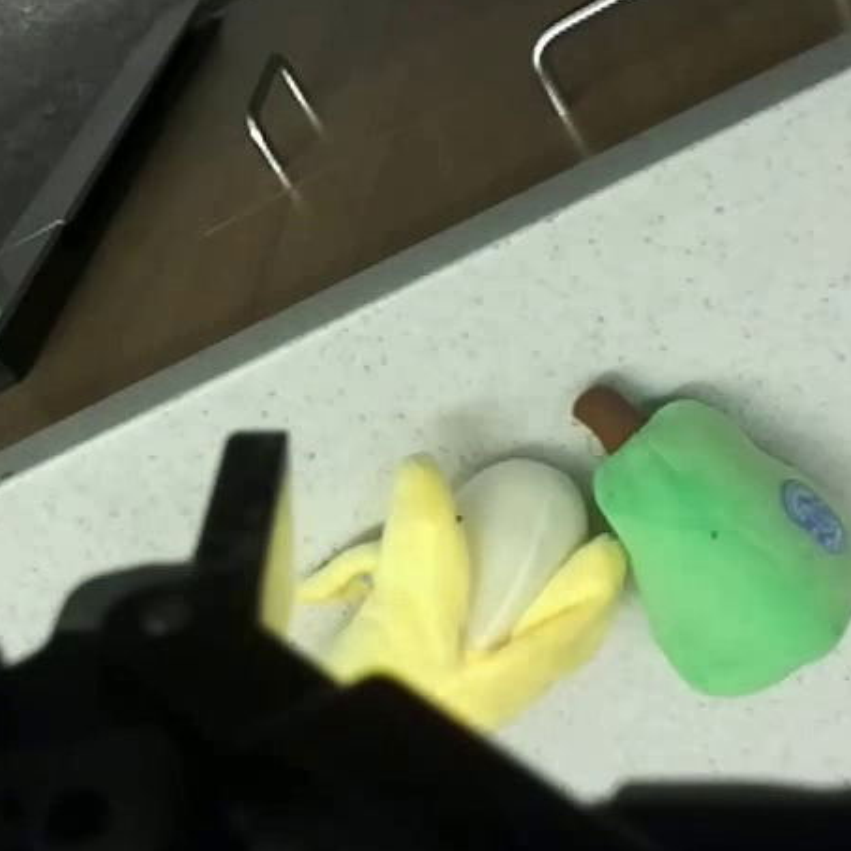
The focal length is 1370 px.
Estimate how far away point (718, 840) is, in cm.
9.0
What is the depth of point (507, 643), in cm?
40.1
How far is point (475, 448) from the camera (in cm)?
43.0
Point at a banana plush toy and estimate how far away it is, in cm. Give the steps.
Position in the image: (482, 617)
Edge pixels: (385, 523), (566, 672)
Apparent size = sqrt((566 - 385)^2 + (672 - 523)^2) = 234 px
True size ≈ 7.2 cm
Depth = focal length * true size / apparent size = 1370 * 7.2 / 234 = 42.2 cm
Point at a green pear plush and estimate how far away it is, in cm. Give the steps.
Position in the image: (748, 561)
Edge pixels: (679, 400), (792, 670)
Apparent size = sqrt((792 - 679)^2 + (670 - 400)^2) = 293 px
True size ≈ 8.1 cm
Depth = focal length * true size / apparent size = 1370 * 8.1 / 293 = 37.9 cm
